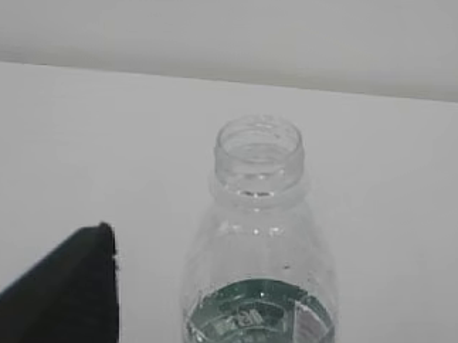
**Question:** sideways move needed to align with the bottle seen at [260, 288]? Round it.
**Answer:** Around 1 cm left.

